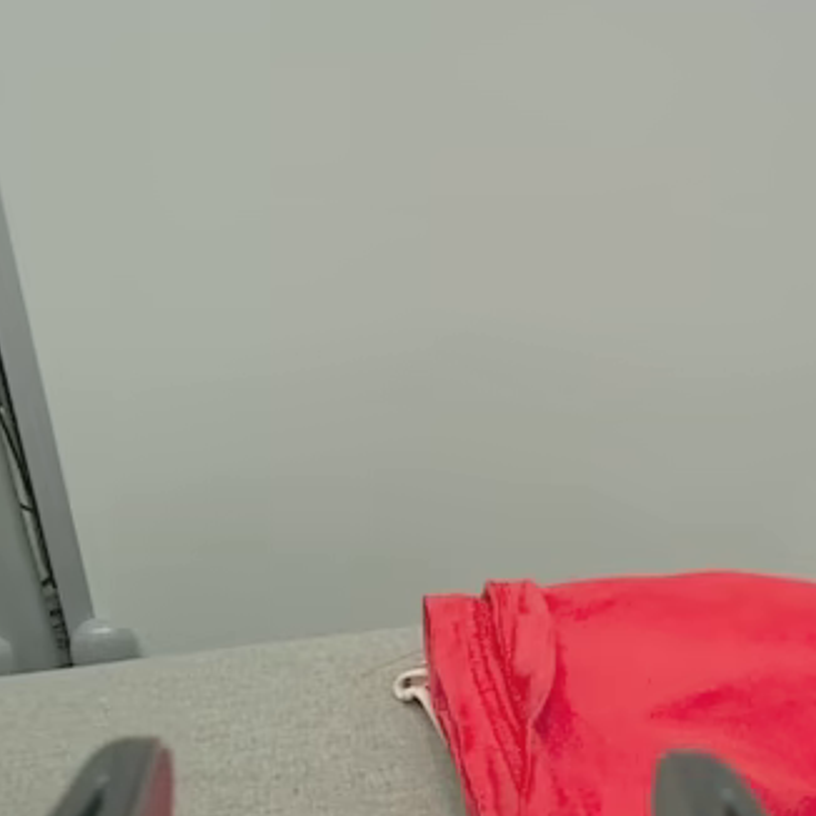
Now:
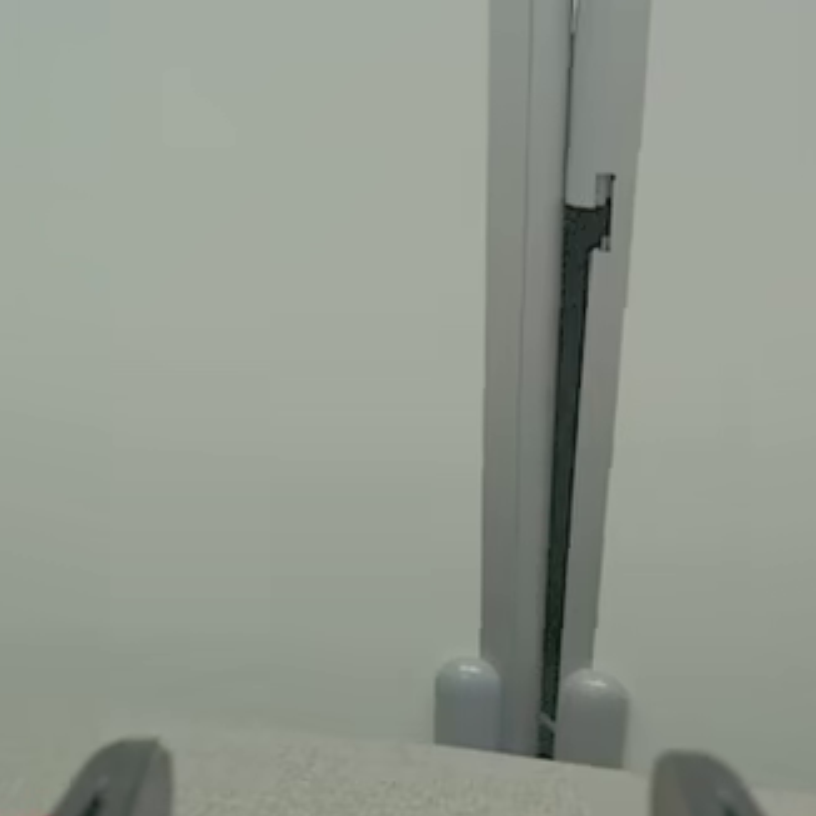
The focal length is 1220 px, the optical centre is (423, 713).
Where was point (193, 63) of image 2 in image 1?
out of view
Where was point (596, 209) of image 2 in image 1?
out of view
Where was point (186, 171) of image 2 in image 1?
out of view
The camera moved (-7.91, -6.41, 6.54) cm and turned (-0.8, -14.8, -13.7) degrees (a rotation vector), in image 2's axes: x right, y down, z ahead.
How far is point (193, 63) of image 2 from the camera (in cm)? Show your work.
Same point in image 1: out of view, so can't triangulate
Depth ≈ 56.0 cm
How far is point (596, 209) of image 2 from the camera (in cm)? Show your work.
Same point in image 1: out of view, so can't triangulate
Depth ≈ 56.1 cm
